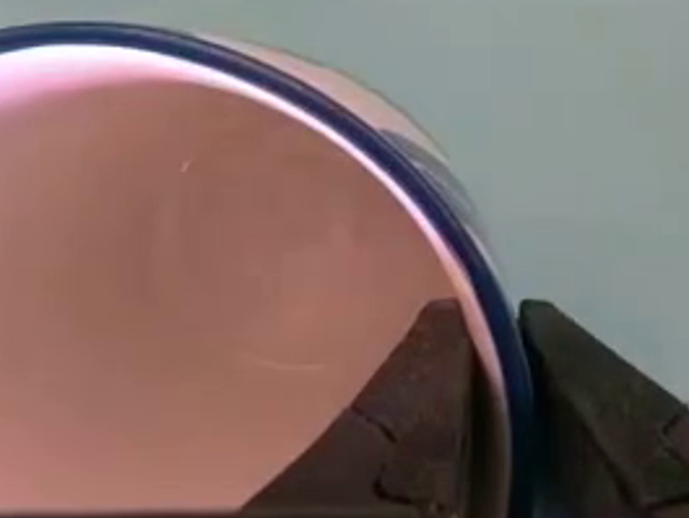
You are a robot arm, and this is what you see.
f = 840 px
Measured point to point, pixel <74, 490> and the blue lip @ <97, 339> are 0.9 in apart.
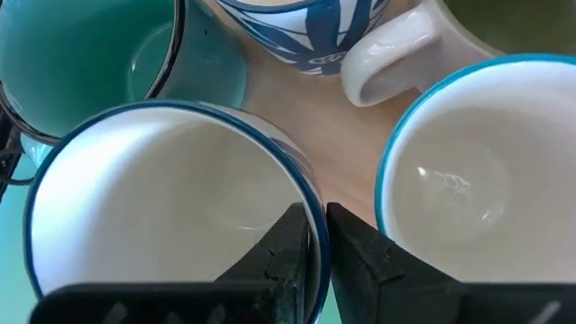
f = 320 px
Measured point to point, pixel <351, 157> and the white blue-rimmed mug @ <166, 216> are 4.6 in apart.
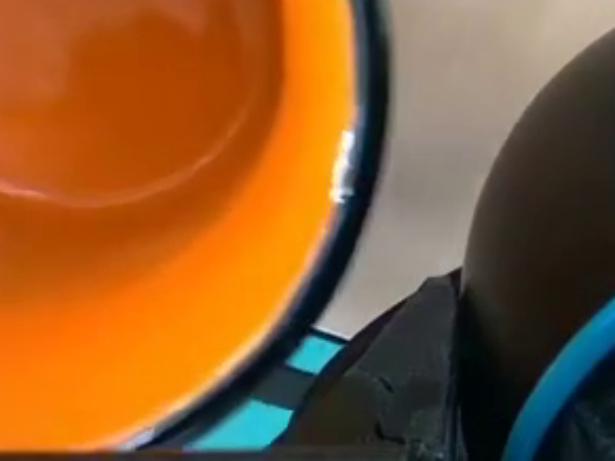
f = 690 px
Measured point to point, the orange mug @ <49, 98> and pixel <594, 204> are 5.1 in apart.
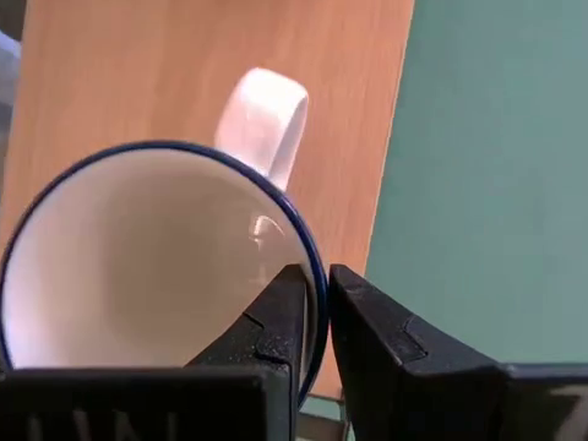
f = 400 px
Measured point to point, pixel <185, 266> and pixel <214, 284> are 0.4 in apart.
